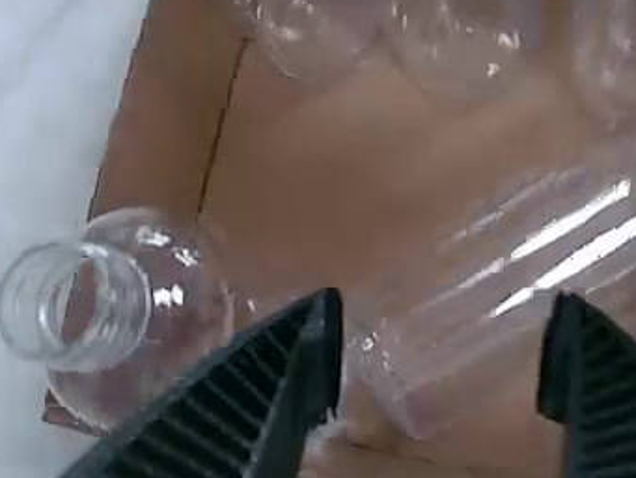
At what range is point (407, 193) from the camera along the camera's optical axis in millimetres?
242

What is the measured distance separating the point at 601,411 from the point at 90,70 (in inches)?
8.67

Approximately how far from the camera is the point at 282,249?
0.25 metres

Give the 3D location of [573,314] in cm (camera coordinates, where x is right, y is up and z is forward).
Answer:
(3.9, -1.1, 12.5)

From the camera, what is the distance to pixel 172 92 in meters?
0.24

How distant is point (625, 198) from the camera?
226 mm

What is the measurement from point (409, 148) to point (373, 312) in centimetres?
4.9

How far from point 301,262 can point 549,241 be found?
7.1 centimetres

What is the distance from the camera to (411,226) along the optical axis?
0.785 ft

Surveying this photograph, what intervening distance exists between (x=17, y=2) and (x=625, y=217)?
210 mm

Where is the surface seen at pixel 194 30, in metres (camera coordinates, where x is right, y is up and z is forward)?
(-0.034, 0.059, 0.240)

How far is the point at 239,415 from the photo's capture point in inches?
4.33

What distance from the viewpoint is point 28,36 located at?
0.947ft

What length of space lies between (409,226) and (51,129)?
121 mm

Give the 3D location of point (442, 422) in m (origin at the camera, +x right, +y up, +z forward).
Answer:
(0.034, -0.049, 0.224)

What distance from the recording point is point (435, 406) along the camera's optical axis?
226 millimetres

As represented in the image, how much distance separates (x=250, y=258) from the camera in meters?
0.25

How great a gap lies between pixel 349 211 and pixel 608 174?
7.4 centimetres
